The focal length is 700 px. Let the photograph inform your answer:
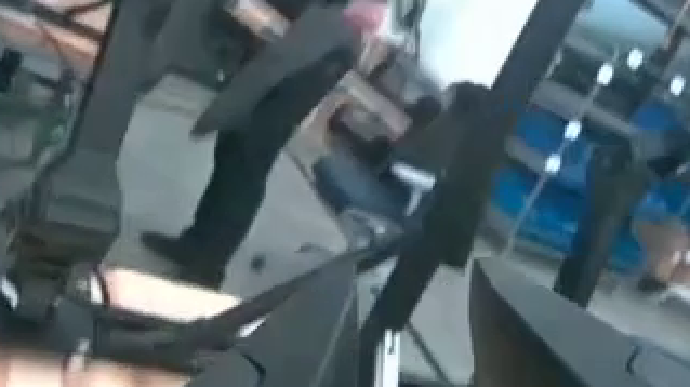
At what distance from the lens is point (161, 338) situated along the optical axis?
0.715 meters

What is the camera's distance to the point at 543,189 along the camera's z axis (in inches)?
211.53

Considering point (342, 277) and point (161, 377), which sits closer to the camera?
point (342, 277)

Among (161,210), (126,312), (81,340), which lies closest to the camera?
(81,340)

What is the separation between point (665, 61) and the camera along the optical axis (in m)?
5.340

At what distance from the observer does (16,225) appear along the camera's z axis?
24.48 inches

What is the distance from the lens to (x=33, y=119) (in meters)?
2.834

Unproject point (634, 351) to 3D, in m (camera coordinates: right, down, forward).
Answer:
(0.031, 0.017, 0.074)

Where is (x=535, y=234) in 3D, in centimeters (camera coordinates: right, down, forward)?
(146.6, 31.3, 539.7)

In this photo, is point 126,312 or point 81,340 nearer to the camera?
point 81,340

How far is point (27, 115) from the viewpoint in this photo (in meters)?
2.852

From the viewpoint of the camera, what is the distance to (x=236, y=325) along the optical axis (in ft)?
2.402

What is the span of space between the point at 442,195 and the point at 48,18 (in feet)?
4.638

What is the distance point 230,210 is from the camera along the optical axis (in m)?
2.601

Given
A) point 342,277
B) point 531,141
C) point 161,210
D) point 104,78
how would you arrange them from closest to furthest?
point 342,277, point 104,78, point 161,210, point 531,141

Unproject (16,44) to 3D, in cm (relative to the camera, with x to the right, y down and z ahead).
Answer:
(-79.1, -36.0, 168.0)

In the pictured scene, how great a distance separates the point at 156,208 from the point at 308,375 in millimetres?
3110

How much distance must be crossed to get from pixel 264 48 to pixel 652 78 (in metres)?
5.695

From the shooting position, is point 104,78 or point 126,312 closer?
point 104,78

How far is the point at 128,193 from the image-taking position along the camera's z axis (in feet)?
10.097

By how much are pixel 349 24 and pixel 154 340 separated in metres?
0.509

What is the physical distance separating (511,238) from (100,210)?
498.1 centimetres

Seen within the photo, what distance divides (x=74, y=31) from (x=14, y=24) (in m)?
0.158
